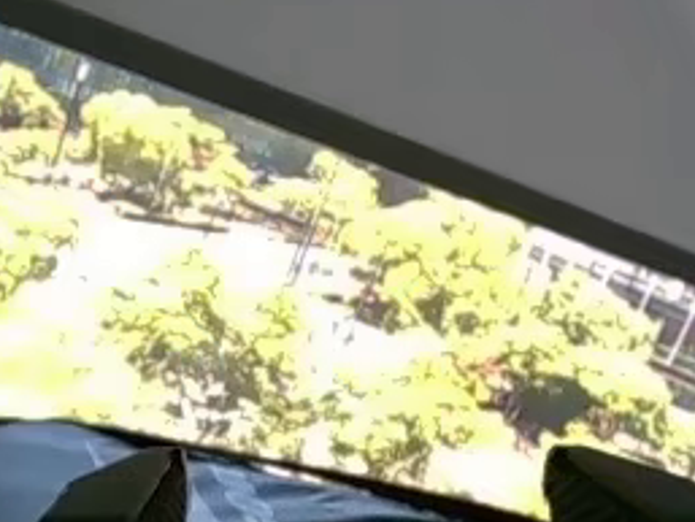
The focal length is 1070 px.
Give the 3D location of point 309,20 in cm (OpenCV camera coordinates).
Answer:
(-3.0, -18.0, 83.6)

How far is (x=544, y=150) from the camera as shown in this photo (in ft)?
3.087

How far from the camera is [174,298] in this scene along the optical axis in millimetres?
1052

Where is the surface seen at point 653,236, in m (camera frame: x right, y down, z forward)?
(0.278, -0.020, 1.008)

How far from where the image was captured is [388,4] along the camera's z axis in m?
0.853

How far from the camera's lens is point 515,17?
89.2 cm

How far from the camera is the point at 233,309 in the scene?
108.4 cm

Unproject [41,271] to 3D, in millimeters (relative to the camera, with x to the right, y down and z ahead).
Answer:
(-285, 10, 986)

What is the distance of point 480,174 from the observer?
3.060 feet

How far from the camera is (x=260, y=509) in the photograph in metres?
0.576

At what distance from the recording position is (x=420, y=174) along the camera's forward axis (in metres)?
0.930

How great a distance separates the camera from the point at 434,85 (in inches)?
34.94
